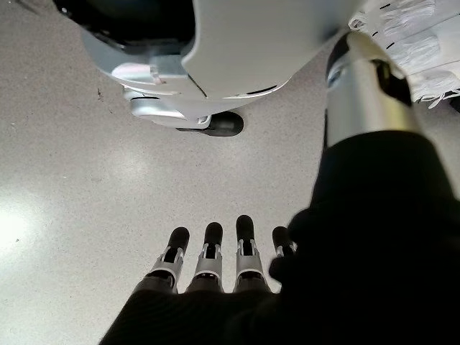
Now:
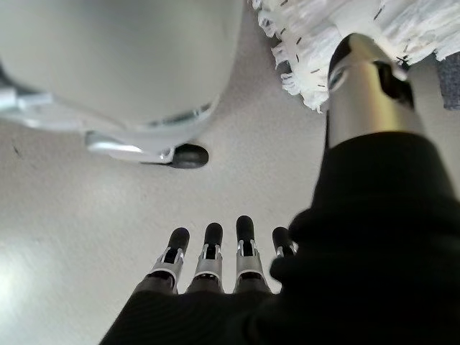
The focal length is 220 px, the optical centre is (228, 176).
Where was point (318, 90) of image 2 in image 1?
hidden
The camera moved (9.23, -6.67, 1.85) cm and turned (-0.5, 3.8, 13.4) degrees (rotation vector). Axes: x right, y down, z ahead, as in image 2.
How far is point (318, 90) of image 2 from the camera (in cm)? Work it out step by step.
Same point in image 1: hidden, so can't triangulate
Estimated depth ≈ 55.0 cm
